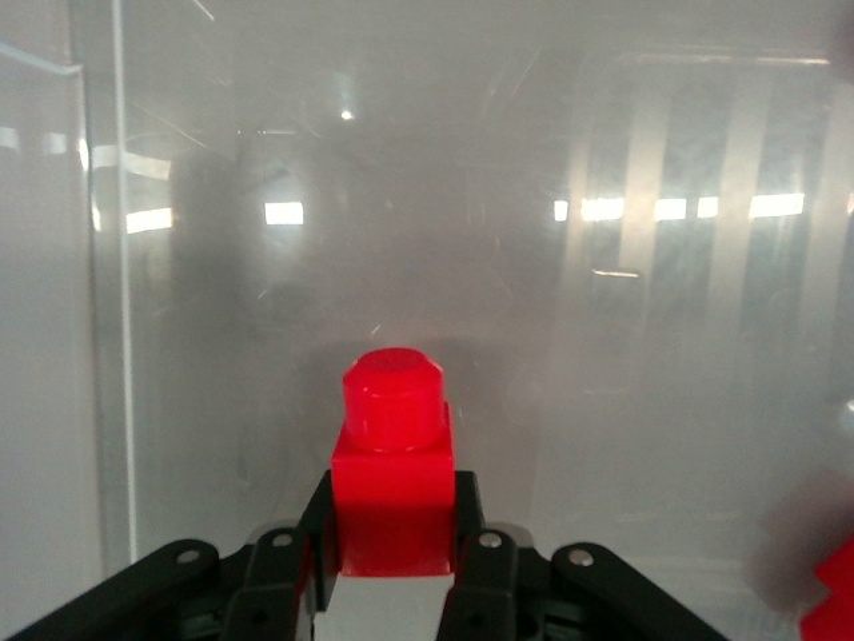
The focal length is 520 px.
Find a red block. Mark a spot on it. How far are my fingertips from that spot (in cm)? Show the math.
Where the fingertips would meet: at (398, 522), depth ≈ 16.4 cm
Red block: at (394, 468), depth ≈ 13.0 cm
Ahead = object depth - fingertip depth = 13.0 - 16.4 = -3.4 cm
Right of the fingertips ≈ 0.1 cm
Down from the fingertips ≈ -2.7 cm
Total distance = sqrt(ahead^2 + right^2 + down^2) = sqrt((-3.4)^2 + 0.1^2 + (-2.7)^2) = 4.3 cm
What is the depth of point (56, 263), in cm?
16.8
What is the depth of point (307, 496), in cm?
18.1
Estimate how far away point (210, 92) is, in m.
0.158
